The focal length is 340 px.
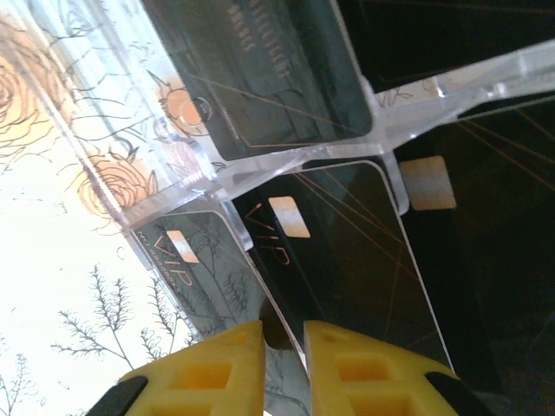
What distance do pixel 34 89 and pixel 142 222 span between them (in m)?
0.05

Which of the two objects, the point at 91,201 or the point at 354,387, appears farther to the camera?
the point at 91,201

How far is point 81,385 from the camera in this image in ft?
0.39

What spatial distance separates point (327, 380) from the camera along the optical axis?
62 millimetres

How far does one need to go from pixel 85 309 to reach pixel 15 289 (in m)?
0.02

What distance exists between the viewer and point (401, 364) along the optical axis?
6.6cm

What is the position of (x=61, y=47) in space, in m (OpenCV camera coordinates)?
(-0.064, -0.047, 0.098)

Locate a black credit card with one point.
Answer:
(347, 260)

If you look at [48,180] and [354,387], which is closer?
[354,387]

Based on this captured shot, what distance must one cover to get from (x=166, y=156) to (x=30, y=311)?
0.219ft

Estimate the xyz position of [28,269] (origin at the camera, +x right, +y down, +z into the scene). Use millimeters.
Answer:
(-80, 20, 106)

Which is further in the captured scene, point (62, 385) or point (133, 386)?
point (62, 385)

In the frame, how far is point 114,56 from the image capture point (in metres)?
0.10

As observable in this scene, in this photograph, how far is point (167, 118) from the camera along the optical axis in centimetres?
11.1

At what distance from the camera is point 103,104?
0.341ft

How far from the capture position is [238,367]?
6.7 centimetres

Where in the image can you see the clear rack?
(286, 160)

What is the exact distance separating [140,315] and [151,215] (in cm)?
3.7

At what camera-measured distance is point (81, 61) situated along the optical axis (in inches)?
3.94
